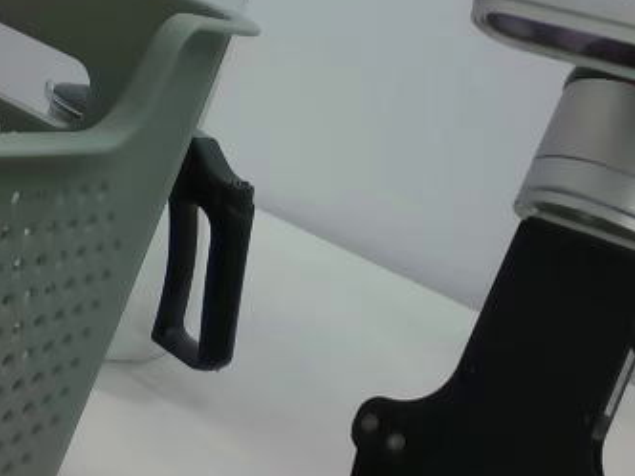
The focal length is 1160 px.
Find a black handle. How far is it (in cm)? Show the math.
Position in the image: (207, 186)
Edge pixels: (187, 366), (220, 150)
Size in the image = sqrt((220 - 187)^2 + (366 - 150)^2) = 219 px
Physical size ≈ 10.5 cm
Depth = focal length * physical size / size in the image = 1160 * 10.5 / 219 = 55.6 cm
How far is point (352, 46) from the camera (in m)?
0.957
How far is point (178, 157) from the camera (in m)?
0.365
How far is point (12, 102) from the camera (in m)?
0.444
